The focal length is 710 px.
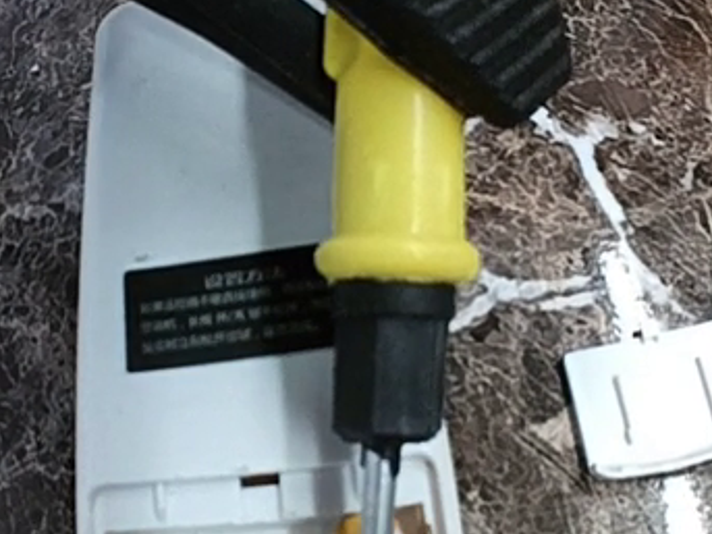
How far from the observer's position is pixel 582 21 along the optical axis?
22.9cm

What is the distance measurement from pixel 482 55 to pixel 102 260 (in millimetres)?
67

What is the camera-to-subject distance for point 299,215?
11.1cm

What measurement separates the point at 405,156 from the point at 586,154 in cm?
14.2

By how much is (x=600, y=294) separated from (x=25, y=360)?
6.29 inches

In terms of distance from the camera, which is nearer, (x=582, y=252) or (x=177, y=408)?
(x=177, y=408)

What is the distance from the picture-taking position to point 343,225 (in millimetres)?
80

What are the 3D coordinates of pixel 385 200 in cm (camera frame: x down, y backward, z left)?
(-0.7, -7.8, -0.3)

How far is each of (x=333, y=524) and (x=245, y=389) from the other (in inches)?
0.90

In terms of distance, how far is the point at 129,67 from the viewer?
126mm

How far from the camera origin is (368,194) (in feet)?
0.26

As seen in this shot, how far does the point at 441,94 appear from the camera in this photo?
78 millimetres

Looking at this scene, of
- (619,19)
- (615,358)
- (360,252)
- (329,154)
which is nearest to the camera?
(360,252)

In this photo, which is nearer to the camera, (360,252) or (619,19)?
(360,252)

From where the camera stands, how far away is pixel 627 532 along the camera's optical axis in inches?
5.97

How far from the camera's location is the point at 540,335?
7.00 inches

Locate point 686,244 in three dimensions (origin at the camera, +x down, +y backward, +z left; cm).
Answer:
(-0.5, -18.5, -9.2)

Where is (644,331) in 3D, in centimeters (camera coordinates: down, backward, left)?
(1.7, -17.3, -7.4)

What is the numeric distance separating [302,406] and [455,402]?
3.23 inches

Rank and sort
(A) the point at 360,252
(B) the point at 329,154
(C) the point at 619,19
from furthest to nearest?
(C) the point at 619,19, (B) the point at 329,154, (A) the point at 360,252

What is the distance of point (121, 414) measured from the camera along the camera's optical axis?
0.317ft

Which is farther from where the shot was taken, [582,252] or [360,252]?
[582,252]

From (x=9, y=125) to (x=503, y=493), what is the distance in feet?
0.67
